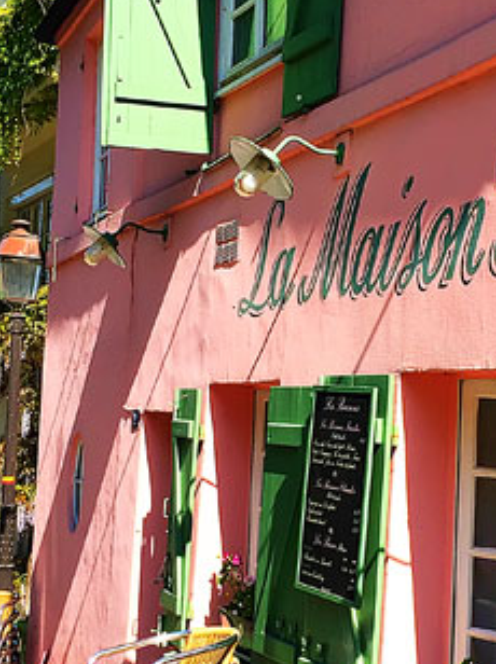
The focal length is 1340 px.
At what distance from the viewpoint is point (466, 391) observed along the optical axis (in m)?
5.11

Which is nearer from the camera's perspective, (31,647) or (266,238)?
(266,238)

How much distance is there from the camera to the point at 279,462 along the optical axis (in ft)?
19.8

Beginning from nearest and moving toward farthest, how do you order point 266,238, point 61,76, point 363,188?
1. point 363,188
2. point 266,238
3. point 61,76

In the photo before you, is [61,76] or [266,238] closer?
[266,238]

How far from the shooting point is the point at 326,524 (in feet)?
17.7

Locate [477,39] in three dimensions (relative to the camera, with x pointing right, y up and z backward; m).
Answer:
(0.80, 1.02, -4.64)

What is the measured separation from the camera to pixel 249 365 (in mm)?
6697

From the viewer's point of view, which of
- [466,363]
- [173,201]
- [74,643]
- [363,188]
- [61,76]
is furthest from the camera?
[61,76]

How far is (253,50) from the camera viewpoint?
7176mm

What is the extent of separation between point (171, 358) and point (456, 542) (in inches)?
127

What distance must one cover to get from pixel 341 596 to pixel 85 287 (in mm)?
5582

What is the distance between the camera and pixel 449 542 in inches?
200

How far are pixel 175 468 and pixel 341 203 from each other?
232cm

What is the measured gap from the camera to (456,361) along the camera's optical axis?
470 cm

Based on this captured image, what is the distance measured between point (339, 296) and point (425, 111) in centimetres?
98

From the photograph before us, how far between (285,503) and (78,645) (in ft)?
13.3

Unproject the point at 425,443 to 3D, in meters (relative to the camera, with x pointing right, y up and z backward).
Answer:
(0.68, -0.43, -5.11)

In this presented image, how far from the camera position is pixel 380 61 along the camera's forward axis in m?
5.52

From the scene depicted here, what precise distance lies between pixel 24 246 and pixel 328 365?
5.85 m

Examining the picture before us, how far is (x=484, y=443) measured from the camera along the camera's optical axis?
16.5 ft

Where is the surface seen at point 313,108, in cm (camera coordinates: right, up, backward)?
(30, 101, -607)

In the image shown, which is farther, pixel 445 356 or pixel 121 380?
pixel 121 380
